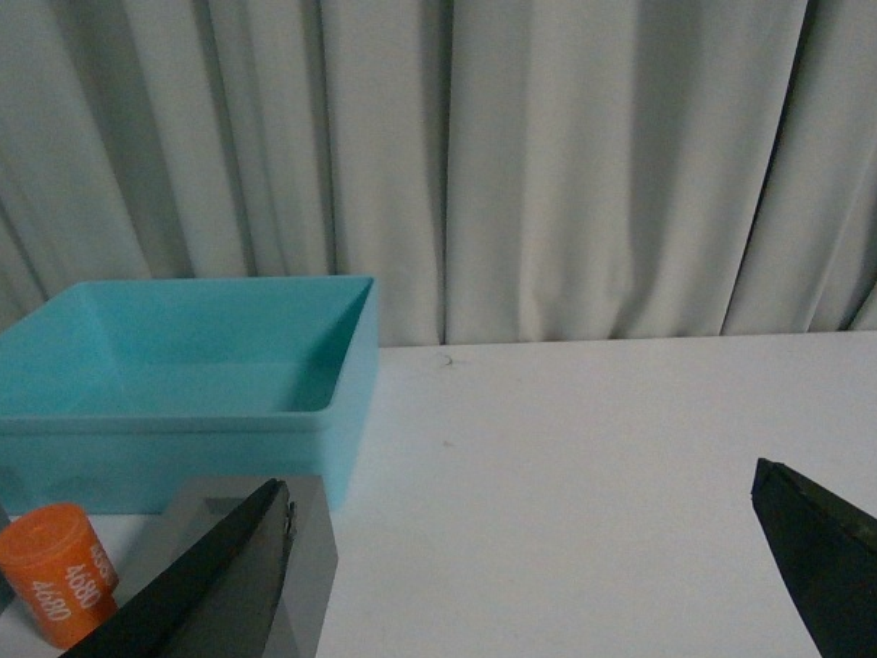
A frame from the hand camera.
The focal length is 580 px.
- What is the separation between the fingertips and the orange cylinder seen at 50,554, in inches?
- Estimated at 13.0 inches.
